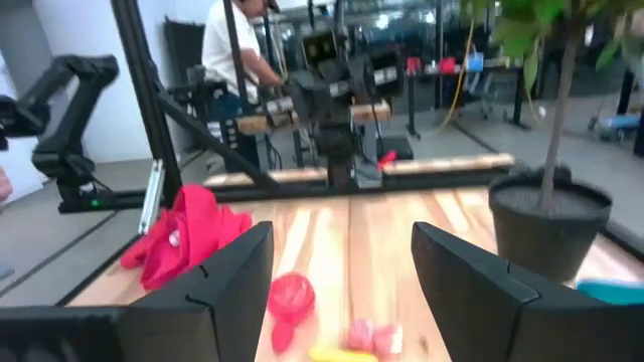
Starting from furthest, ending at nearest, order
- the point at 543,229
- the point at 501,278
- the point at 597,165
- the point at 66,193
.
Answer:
1. the point at 597,165
2. the point at 66,193
3. the point at 543,229
4. the point at 501,278

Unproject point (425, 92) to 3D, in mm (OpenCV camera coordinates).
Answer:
(1438, -1194, 4450)

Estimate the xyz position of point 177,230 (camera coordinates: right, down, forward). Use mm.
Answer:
(-192, 69, 442)

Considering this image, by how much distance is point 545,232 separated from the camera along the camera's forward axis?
0.34m

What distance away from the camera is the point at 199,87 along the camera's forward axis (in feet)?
5.82

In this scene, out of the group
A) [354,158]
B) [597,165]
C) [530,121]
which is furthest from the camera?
[530,121]

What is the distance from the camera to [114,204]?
2.352ft

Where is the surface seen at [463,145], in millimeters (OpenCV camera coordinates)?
(1499, -359, 3404)

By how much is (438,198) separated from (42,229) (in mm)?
3154

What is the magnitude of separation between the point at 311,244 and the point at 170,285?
1.477 feet

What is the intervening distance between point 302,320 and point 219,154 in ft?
1.31

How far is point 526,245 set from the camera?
35.8 centimetres

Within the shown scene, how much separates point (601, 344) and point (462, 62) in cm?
407.9

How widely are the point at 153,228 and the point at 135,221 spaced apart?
0.21m

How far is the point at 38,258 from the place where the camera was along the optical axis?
214.6 cm

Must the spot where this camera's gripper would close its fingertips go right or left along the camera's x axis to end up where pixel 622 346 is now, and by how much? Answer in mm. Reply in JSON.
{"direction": "right", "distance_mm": 29}

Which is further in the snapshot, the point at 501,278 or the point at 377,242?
the point at 377,242

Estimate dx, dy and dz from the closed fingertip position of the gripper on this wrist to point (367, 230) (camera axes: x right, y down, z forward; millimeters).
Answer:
(67, 64, 419)

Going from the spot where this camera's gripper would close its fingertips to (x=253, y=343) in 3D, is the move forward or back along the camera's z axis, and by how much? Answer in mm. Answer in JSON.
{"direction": "back", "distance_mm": 27}

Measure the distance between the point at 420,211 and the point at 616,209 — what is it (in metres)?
2.23

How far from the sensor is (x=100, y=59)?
29.86 inches

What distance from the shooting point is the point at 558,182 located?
405 millimetres

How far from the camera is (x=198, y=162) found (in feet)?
12.52

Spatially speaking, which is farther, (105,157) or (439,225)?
(105,157)

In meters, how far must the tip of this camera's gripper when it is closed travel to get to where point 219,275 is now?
0.05

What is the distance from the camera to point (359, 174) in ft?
2.25

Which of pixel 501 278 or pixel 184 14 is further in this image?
pixel 184 14
